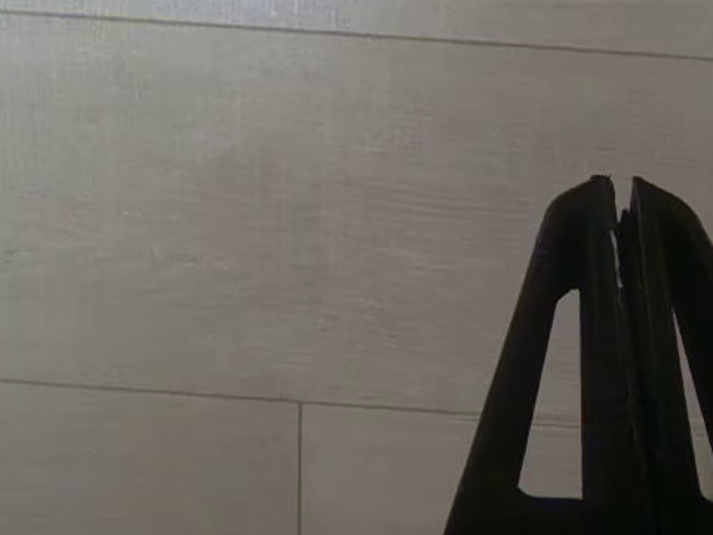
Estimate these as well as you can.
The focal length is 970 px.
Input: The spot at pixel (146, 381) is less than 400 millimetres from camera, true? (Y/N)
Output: N
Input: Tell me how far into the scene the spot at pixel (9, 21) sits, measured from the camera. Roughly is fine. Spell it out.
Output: five hundred fourteen millimetres
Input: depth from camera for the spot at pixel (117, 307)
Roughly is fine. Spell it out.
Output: five hundred forty-four millimetres
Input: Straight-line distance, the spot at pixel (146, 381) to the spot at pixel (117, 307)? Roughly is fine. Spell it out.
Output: forty-three millimetres
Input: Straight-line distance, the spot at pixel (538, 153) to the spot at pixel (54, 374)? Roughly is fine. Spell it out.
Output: two hundred ninety millimetres
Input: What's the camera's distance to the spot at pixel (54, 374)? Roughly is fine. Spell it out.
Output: five hundred sixty-two millimetres
